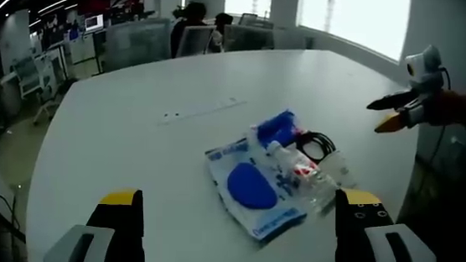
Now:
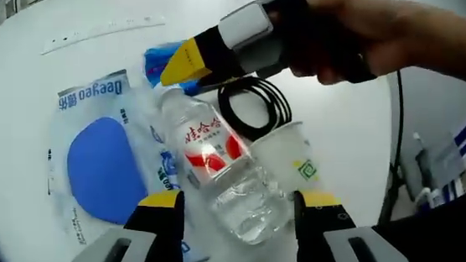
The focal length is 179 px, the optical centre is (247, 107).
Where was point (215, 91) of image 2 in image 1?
[294, 143]
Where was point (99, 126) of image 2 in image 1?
[241, 167]
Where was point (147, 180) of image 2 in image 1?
[274, 187]
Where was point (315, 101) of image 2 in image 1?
[351, 138]
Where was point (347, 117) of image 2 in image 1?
[375, 145]
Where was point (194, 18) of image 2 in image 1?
[264, 95]
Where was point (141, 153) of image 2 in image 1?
[267, 177]
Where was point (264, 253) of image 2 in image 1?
[331, 216]
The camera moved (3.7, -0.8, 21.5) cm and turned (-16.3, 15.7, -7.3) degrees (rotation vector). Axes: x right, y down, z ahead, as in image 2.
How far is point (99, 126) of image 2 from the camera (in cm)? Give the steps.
Match in image 1: (241, 167)
Lens distortion: too large to triangulate
Depth by eye ≈ 14.0 cm
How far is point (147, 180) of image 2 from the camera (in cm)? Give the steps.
Match in image 1: (274, 187)
Lens distortion: too large to triangulate
Depth by eye ≈ 13.9 cm
